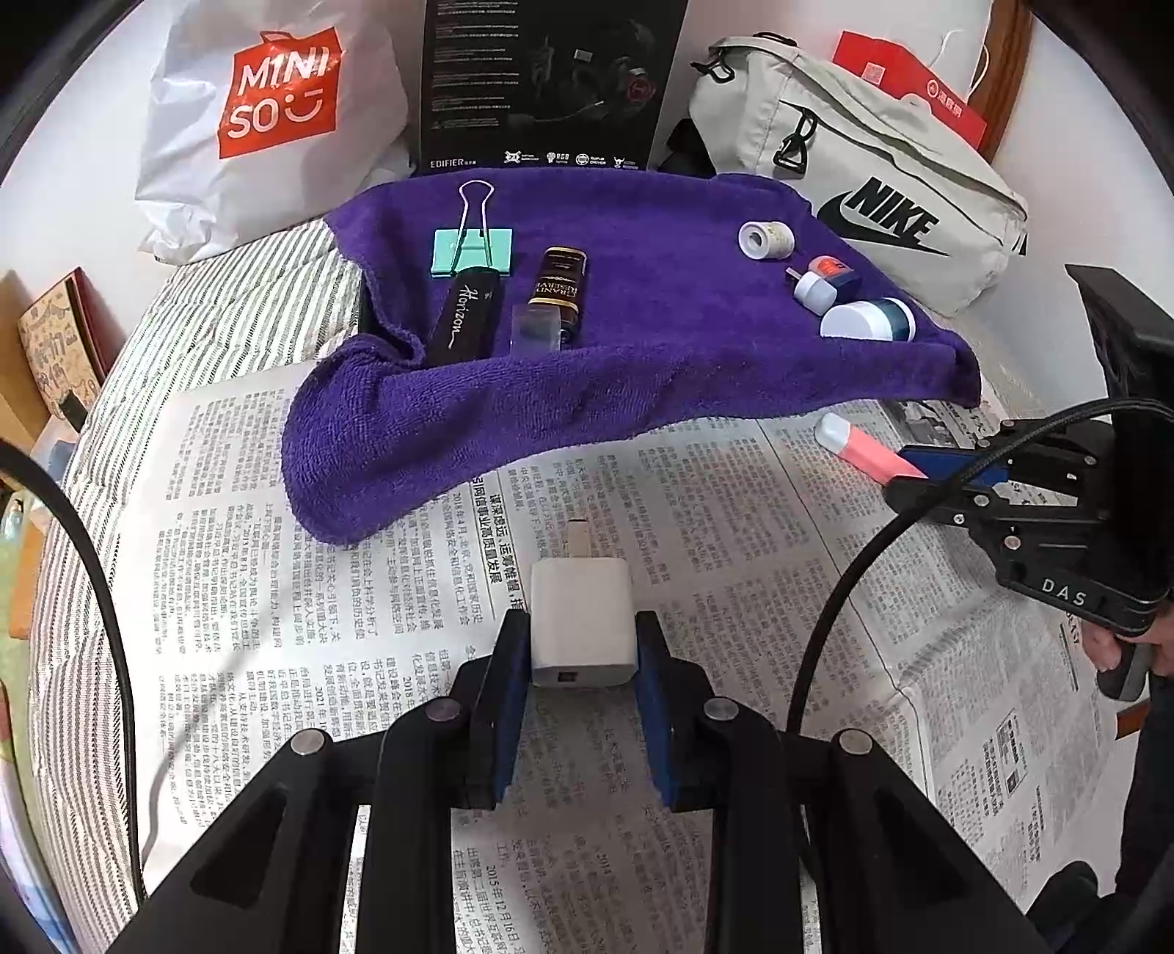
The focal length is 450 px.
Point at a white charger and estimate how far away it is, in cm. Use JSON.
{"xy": [580, 594], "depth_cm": 10.9}
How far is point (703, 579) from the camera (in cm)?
14.2
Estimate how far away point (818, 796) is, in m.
0.061
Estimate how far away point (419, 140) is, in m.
0.269
